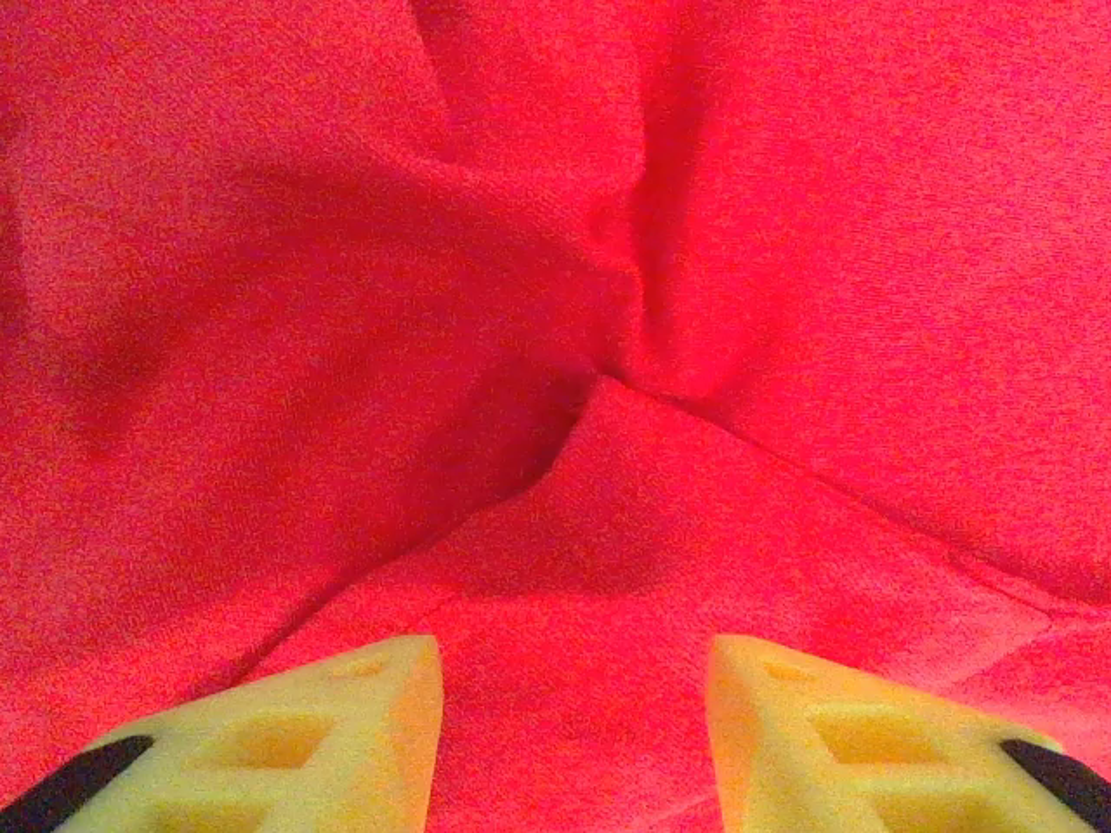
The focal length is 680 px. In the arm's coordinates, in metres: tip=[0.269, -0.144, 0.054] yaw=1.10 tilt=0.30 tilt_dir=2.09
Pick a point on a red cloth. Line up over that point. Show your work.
Red cloth: pixel (568, 339)
Spot straight below the gripper: (550, 594)
Error right in the picture ≈ 0.005 m
Error up in the picture ≈ 0.043 m
Picture right, in the arm's axes = (cos(yaw), sin(yaw)) = (cos(1.10), sin(1.10)) = (0.454, 0.891)
Picture up, in the arm's axes = (-sin(yaw), cos(yaw)) = (-0.891, 0.454)
Move = error right · picture right + error up · picture up = 0.005 · (0.454, 0.891) + 0.043 · (-0.891, 0.454) = (-0.036, 0.024) m
Goal = tip + move = (0.269, -0.144) + (-0.036, 0.024) = (0.233, -0.120) m
Distance to move = √((-0.036)² + 0.024²) = 0.043 m
Lined up to begin with (within 0.02 m)? 0.043 ≥ 0.02, so no
